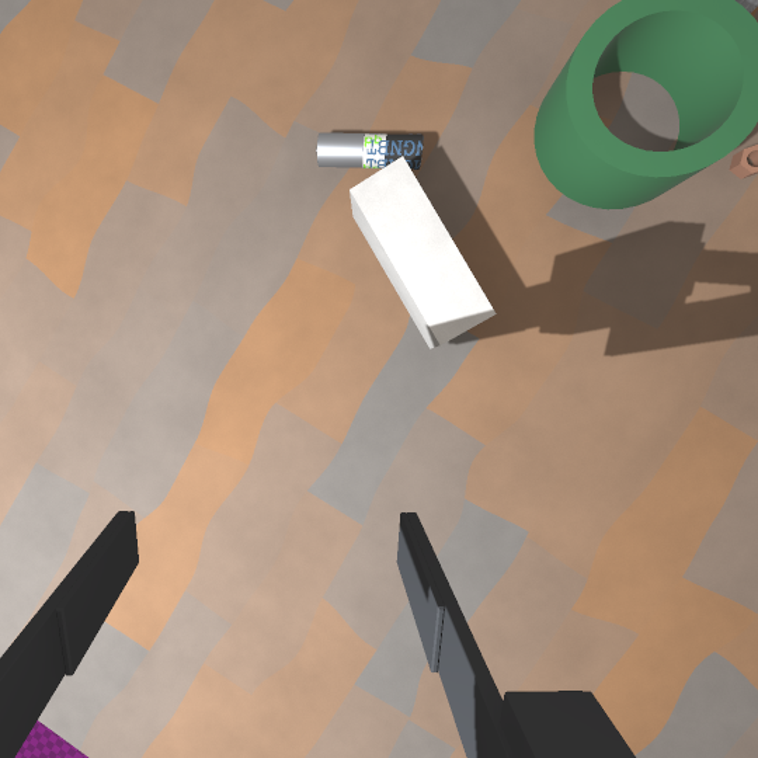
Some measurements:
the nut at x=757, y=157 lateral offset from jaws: 29.6 cm to the right
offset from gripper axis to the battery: 5.3 cm to the right and 15.5 cm up
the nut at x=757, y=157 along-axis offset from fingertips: 17.5 cm
